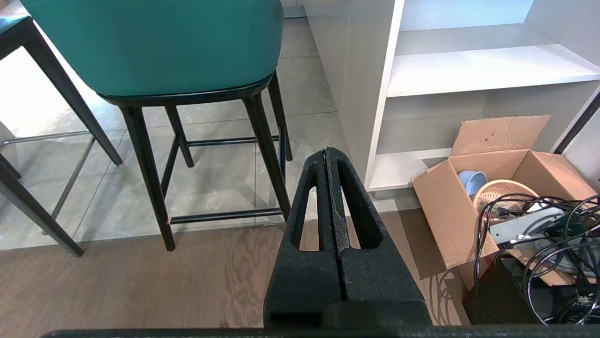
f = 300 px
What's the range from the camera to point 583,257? approximately 57.7 centimeters
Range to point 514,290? approximately 62.5 centimeters
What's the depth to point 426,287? approximately 87.1 centimeters
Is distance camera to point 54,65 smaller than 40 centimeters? no
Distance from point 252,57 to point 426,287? approximately 77.8 centimeters
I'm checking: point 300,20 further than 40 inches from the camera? yes
